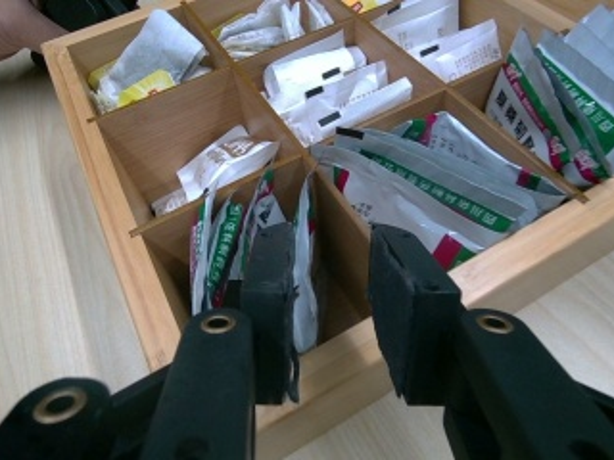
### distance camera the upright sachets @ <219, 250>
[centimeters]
13.6

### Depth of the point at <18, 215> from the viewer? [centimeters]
25.0

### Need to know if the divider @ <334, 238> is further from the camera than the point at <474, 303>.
yes

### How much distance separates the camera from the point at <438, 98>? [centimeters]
17.8

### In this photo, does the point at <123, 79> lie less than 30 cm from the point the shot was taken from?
yes

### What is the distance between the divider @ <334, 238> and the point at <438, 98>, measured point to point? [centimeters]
7.4

